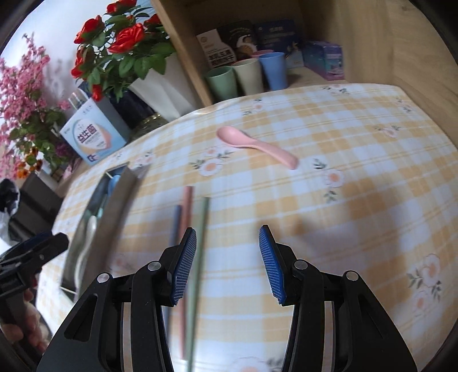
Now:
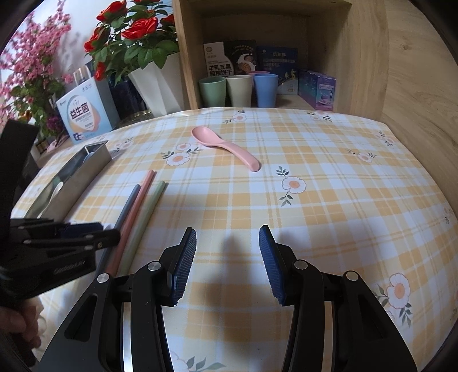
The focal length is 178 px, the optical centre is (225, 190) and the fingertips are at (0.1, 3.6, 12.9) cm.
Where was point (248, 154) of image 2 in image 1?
[281, 150]
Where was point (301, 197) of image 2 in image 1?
[343, 191]
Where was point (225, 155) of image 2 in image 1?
[258, 155]
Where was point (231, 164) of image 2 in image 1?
[268, 164]
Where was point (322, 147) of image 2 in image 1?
[349, 128]
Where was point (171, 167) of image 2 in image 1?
[206, 178]
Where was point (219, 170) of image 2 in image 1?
[257, 173]
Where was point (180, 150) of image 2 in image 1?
[209, 156]
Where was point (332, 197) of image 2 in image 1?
[370, 186]
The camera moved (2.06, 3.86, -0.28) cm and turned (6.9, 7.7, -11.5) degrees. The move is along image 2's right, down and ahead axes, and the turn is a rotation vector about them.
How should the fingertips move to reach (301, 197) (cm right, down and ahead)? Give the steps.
Same point in image 1: (343, 191)
Lens distortion: too large to triangulate
Depth ≈ 18.6 cm
Right of the camera ≈ 8.5 cm
Down from the camera ≈ 0.8 cm
From the fingertips = (right, down, depth) - fingertips = (8.5, 0.8, 18.6) - (0.1, 3.6, 12.9) = (8.4, -2.8, 5.7) cm
Between the fingers? no
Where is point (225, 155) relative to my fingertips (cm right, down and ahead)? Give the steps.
Same point in image 1: (258, 155)
Lens distortion: small
With the camera's turn undone = (258, 155) rotated by (-6.9, -7.7, 11.5) degrees = (238, 182)
Disparity in y = 182 - 155 = 27 px
Pixels from centre = 182 - 190 = -8 px
Depth = (focal length * move down - pixels from centre * move ahead) / disparity = (178 * 3.86 - (-8) * (-0.28)) / 27 = (687.08 - 2.24) / 27 = 684.84 / 27 = 25.4 cm
Right of the camera = (x - centre x) * depth / focal length = (225 - 225) * 25.4 / 178 = 0.0 cm
Down from the camera = (y - centre y) * depth / focal length = (155 - 190) * 25.4 / 178 = -5.0 cm
From the fingertips = (right, down, depth) - fingertips = (0.0, -5.0, 25.4) - (0.1, 3.6, 12.9) = (-0.1, -8.6, 12.5) cm
Between the fingers? no
